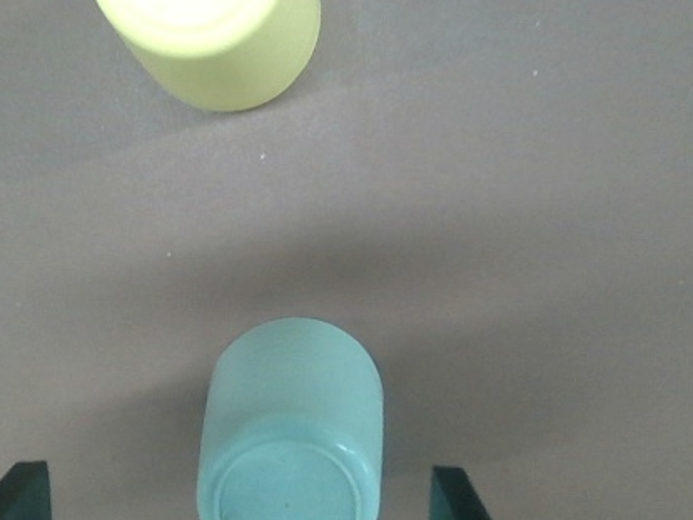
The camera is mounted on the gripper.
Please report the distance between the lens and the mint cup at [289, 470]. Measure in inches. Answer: ~7.5 in.
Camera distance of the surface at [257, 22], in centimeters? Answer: ~17.7 cm.
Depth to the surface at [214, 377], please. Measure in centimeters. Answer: ~25.7 cm.
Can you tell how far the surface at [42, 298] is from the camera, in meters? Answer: ~0.264 m.
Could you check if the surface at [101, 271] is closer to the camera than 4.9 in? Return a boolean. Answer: False
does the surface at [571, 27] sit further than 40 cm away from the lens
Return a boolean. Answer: False
